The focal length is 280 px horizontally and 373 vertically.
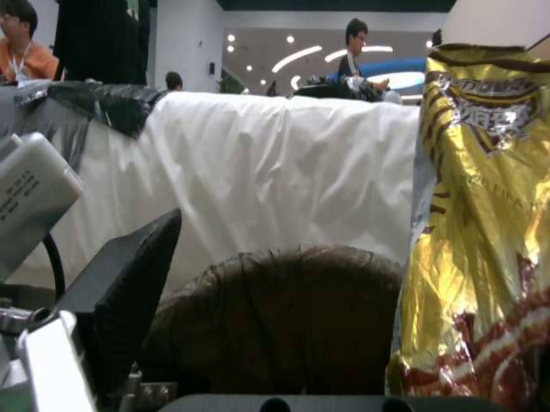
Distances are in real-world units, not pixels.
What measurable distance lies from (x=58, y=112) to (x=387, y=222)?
642 millimetres

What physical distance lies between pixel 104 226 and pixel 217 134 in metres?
0.255

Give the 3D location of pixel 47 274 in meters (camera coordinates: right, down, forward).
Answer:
(-0.485, 0.108, 0.591)

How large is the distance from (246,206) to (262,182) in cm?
3.8

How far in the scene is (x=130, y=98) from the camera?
20.48 inches

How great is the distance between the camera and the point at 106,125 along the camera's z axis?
1.708 ft

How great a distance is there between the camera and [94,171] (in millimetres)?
523

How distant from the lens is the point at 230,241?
44.2cm

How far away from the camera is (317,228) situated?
1.340 ft

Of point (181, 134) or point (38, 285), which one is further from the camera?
point (38, 285)

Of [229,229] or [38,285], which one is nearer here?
[229,229]

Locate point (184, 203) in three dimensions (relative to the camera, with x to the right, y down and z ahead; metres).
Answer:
(-0.151, -0.004, 0.461)

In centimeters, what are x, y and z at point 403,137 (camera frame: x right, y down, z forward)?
(17.6, -7.2, 38.4)

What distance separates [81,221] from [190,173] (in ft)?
0.819

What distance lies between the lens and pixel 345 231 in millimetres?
396

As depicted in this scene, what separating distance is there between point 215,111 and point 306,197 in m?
0.190

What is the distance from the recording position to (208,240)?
453 millimetres

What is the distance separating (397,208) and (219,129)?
0.940 ft

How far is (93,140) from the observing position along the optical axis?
53.0cm

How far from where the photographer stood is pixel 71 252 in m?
0.548

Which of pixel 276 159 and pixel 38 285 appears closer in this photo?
pixel 276 159
